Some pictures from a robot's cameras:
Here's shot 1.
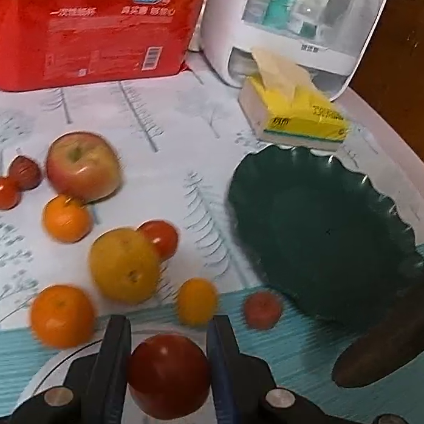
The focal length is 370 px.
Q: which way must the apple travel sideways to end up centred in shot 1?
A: Right
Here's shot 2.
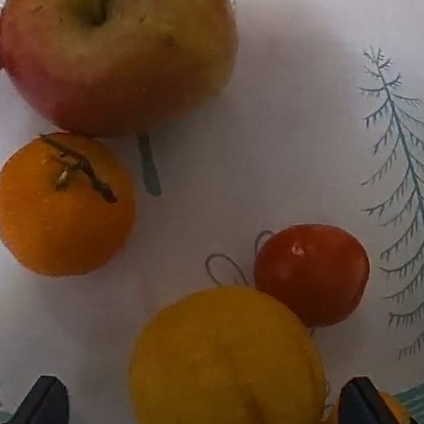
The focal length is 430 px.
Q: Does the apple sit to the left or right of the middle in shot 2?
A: Left
